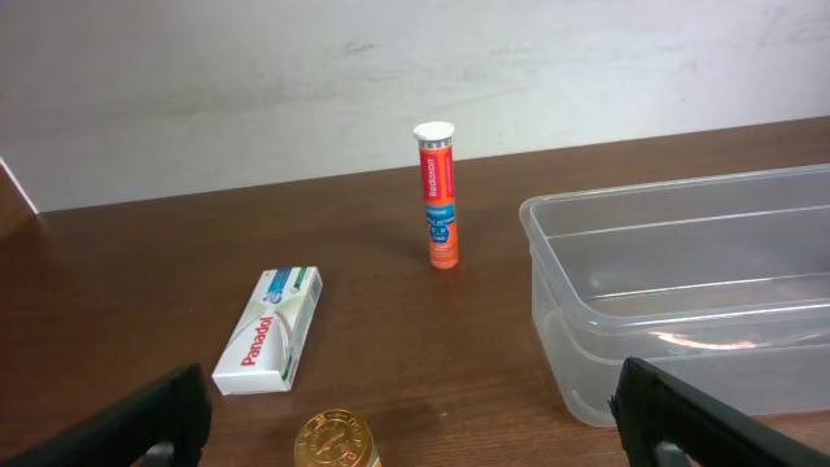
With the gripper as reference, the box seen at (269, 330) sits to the left.
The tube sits 277mm from the gripper's fingertips.
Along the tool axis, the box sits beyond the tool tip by 186mm.
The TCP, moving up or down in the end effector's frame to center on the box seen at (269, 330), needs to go 135mm down.
